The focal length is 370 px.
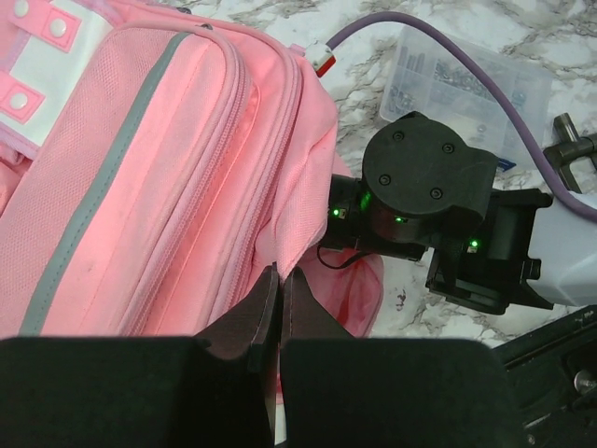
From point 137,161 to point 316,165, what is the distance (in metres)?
0.09

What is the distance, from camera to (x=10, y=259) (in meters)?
0.18

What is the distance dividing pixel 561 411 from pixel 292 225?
1.523 feet

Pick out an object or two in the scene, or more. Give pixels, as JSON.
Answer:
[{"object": "purple cable", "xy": [448, 47]}]

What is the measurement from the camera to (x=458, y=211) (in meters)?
0.18

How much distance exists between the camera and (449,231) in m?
0.21

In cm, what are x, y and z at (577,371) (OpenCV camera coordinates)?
(33.0, 17.1, 43.1)

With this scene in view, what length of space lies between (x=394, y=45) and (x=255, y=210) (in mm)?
419

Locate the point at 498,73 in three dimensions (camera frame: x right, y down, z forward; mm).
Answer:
(251, -197, 460)

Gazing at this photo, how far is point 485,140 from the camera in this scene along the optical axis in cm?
46.0

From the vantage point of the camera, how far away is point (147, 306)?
168 millimetres

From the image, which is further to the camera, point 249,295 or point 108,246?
point 108,246

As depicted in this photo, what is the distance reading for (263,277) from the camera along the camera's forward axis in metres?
0.13

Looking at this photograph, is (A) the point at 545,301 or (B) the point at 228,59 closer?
(B) the point at 228,59

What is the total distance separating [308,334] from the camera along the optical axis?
79 millimetres

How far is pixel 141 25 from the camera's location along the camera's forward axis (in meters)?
0.20

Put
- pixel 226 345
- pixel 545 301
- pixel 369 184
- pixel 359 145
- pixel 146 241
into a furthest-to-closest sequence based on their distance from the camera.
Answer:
pixel 359 145, pixel 545 301, pixel 369 184, pixel 146 241, pixel 226 345

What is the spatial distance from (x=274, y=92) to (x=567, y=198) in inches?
6.74
